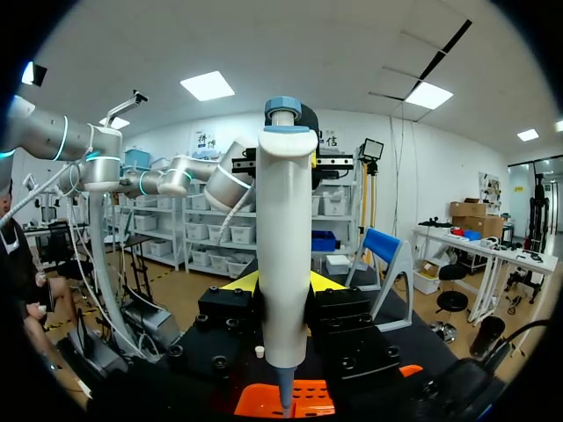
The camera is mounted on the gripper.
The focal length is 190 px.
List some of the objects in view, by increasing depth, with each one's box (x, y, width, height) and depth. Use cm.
- white plastic bin: [413, 270, 27, 25]; 164.3 cm
- cardboard box: [419, 260, 21, 19]; 170.8 cm
- blue plastic bin: [311, 230, 25, 21]; 210.5 cm
- white plastic bin: [323, 192, 24, 23]; 210.8 cm
- white plastic bin: [311, 195, 9, 21]; 211.2 cm
- white plastic bin: [230, 224, 25, 20]; 233.0 cm
- white plastic bin: [208, 224, 22, 19]; 235.6 cm
- white plastic bin: [186, 222, 22, 18]; 236.9 cm
- white plastic bin: [191, 194, 19, 16]; 243.6 cm
- white plastic bin: [192, 250, 18, 16]; 243.8 cm
- white plastic bin: [135, 215, 22, 16]; 251.1 cm
- white plastic bin: [150, 240, 22, 17]; 257.4 cm
- blue plastic bin: [124, 149, 26, 19]; 269.9 cm

